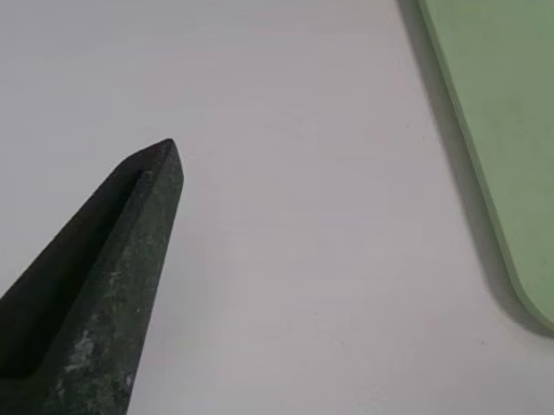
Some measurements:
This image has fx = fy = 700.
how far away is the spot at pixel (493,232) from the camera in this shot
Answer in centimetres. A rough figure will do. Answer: 31 centimetres
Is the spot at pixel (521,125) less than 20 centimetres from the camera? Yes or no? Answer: no
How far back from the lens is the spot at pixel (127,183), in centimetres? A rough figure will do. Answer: 11 centimetres
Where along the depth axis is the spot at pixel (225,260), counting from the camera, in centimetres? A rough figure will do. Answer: 29 centimetres
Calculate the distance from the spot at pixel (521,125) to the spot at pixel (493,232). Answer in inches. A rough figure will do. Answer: 2 inches
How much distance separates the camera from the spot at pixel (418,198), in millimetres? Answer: 308 millimetres
